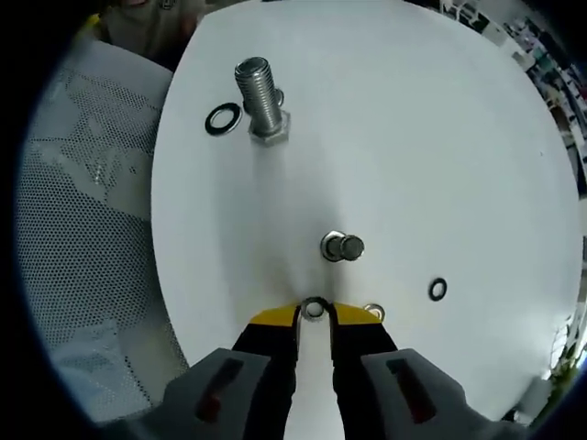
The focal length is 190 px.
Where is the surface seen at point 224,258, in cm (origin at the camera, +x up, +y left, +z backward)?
(-2.7, 5.9, -13.1)

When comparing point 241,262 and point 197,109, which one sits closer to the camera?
point 241,262

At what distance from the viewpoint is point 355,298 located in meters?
0.12

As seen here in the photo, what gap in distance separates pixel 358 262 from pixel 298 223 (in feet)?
0.16

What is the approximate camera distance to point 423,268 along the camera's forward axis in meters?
0.12

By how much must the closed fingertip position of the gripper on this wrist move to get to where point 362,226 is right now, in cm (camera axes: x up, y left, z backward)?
(5.2, -2.8, -0.2)

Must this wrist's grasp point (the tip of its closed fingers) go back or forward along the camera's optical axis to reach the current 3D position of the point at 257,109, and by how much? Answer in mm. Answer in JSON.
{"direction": "back", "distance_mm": 26}

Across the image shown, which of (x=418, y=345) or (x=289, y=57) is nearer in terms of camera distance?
(x=418, y=345)

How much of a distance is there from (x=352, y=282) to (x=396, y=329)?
0.181ft

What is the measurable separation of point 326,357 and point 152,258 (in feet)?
0.61

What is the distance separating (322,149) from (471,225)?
14.8 cm

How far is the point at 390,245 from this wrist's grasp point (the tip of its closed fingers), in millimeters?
62

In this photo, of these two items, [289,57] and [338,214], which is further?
[289,57]

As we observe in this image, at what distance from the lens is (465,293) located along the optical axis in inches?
4.69

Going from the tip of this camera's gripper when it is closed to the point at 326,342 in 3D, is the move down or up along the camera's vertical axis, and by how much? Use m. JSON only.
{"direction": "down", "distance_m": 0.032}

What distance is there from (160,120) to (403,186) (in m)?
0.27

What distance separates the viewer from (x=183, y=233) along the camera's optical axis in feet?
0.44

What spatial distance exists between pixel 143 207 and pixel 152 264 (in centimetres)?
6.2

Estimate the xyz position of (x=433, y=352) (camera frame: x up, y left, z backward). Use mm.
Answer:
(-116, -113, -114)

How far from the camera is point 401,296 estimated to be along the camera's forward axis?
123mm

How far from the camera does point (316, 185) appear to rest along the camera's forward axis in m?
0.14

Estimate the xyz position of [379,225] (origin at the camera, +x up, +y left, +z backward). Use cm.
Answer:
(-0.3, -5.2, -13.0)

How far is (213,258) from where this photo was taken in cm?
13.2

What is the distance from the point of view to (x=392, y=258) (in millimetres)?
126

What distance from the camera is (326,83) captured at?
0.482ft
